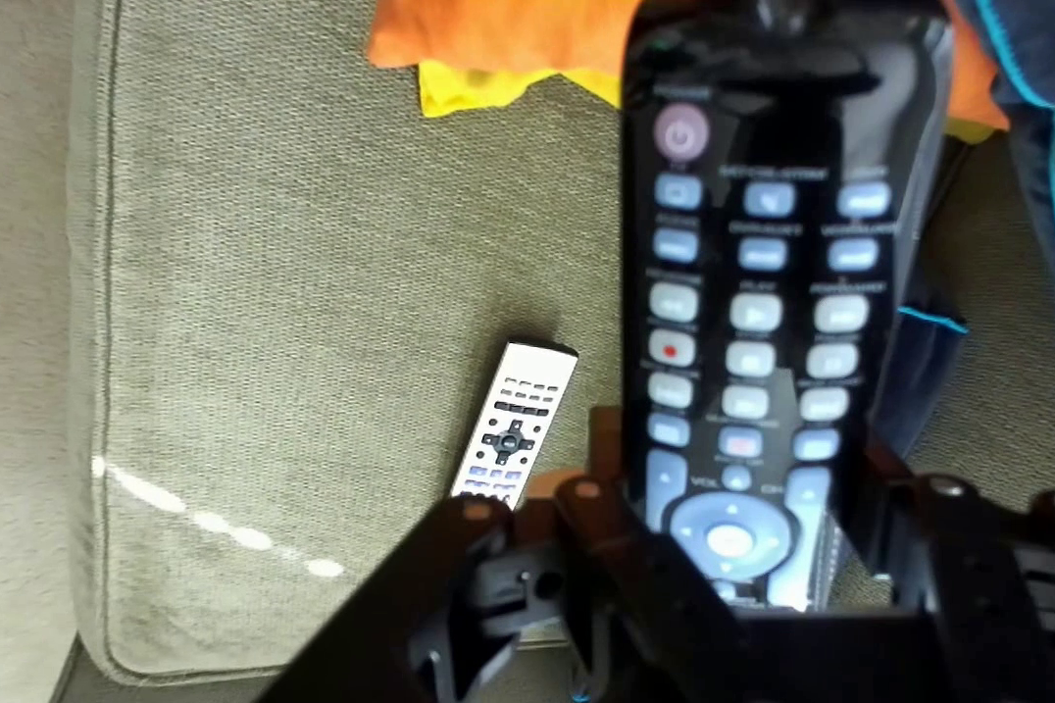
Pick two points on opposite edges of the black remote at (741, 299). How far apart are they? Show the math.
Actual size ≈ 4.7 cm
Opposite edges: (623, 295), (895, 306)
Size in the image = √((895 − 623)² + (306 − 295)²) = 272 px
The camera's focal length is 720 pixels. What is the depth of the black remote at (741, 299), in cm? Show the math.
Depth = focal length × actual size ÷ size in the image = 720 × 4.7 ÷ 272 = 12.4 cm
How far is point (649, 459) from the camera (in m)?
0.145
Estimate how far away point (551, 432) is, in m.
0.537
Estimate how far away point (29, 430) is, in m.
0.862
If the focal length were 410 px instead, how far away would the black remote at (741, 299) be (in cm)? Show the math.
Depth = focal length × actual size ÷ size in the image = 410 × 4.7 ÷ 272 = 7.1 cm
